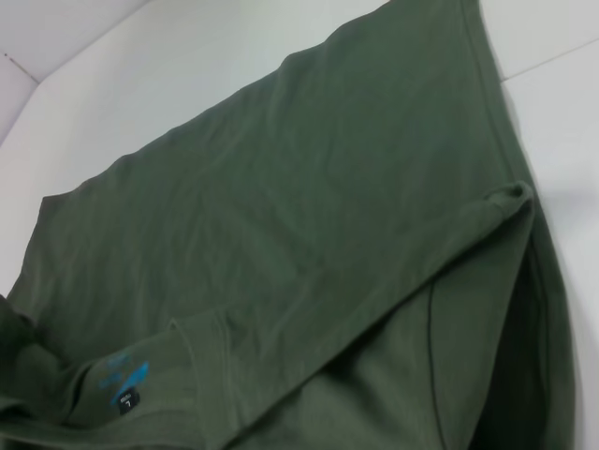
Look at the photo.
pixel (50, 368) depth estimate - 0.45 m
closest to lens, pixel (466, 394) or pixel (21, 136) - pixel (466, 394)
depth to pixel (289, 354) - 0.31 m
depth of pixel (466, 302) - 0.26 m
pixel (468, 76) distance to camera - 0.37 m
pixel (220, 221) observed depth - 0.44 m
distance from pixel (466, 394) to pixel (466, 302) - 0.04 m
